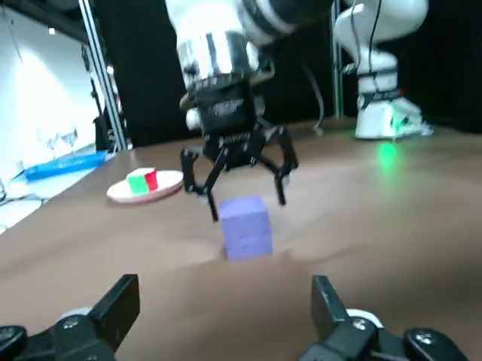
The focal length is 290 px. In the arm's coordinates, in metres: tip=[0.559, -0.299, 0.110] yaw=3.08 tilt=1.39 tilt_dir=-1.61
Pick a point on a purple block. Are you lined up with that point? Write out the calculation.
Purple block: at (247, 226)
Going straight down, the gripper lands: below the image
Error right in the image ≈ 0.002 m
Error up in the image ≈ 0.194 m
Image right, in the arm's axes = (cos(yaw), sin(yaw)) = (cos(3.08), sin(3.08)) = (-0.998, 0.062)
Image up, in the arm's axes = (-sin(yaw), cos(yaw)) = (-0.062, -0.998)
Move = error right × image right + error up × image up = 0.002 × (-0.998, 0.062) + 0.194 × (-0.062, -0.998) = (-0.014, -0.193) m
New position = tip + move = (0.559, -0.299) + (-0.014, -0.193) = (0.545, -0.492) m
Length of the move = √((-0.014)² + (-0.193)²) = 0.194 m
Lined up (within 0.02 m)? 0.194 ≥ 0.02, so no
